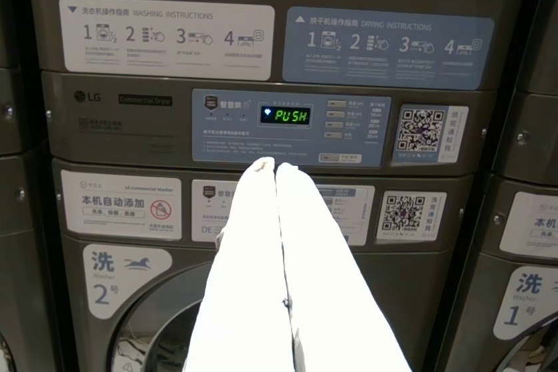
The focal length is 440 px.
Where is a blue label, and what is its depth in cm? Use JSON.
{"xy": [351, 47], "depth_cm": 59.2}
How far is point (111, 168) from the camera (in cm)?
66.6
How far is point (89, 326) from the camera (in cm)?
79.3
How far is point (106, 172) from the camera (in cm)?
67.0
